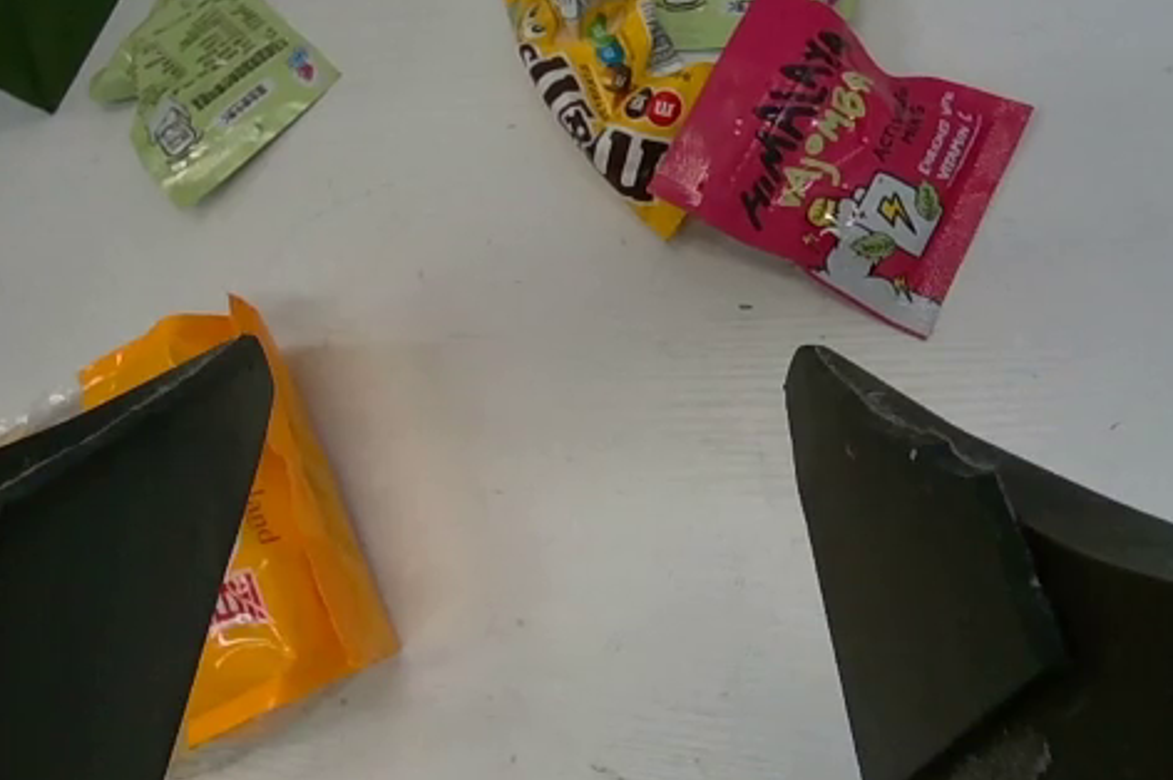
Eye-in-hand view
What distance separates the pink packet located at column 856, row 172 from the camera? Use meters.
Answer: The depth is 0.33 m.
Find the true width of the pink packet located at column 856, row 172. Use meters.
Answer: I'd say 0.07 m.
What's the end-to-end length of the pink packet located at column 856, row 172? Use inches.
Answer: It's 4 in long.
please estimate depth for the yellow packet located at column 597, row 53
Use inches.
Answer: Around 14 in.
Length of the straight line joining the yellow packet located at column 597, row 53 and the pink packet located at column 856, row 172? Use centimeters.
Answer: They're about 11 cm apart.
